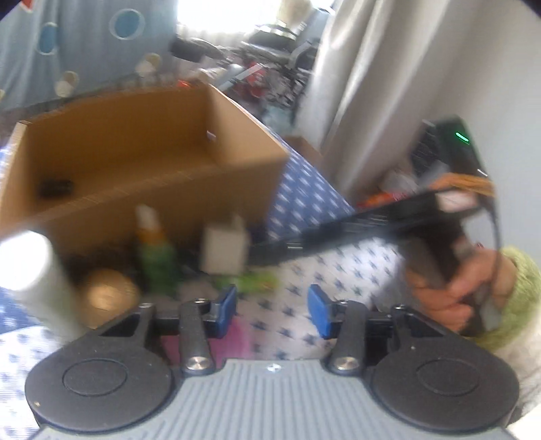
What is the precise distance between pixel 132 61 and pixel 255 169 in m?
1.586

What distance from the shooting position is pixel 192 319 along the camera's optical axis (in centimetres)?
8.5

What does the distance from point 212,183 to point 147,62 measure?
63.55 inches

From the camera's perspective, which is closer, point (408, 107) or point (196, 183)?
point (196, 183)

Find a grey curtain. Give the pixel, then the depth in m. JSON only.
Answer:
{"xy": [372, 85], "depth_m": 0.888}

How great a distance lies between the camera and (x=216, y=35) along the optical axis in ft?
4.677

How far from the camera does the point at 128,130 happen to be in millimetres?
310

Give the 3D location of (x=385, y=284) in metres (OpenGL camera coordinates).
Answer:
(0.157, -0.074, -0.317)

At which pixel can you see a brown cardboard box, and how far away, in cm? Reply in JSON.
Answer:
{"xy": [135, 152], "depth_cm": 34.2}

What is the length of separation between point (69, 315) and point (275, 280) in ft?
0.695

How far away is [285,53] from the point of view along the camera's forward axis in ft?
4.108

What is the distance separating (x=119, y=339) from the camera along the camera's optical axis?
0.063 metres

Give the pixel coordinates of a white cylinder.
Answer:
(34, 271)

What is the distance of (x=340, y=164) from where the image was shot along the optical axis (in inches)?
50.06

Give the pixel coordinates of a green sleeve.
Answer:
(519, 299)

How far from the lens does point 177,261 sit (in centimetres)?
25.7

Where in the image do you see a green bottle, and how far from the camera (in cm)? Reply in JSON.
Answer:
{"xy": [156, 254], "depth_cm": 20.2}

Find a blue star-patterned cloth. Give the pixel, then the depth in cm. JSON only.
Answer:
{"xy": [304, 203], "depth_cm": 38.0}

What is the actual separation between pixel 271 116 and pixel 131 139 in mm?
1166

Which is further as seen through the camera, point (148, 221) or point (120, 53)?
point (120, 53)

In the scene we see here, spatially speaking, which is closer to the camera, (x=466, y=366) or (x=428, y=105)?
(x=466, y=366)

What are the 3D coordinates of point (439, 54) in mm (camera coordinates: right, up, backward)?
(780, 816, -763)

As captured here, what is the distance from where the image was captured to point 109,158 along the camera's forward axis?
0.317 meters
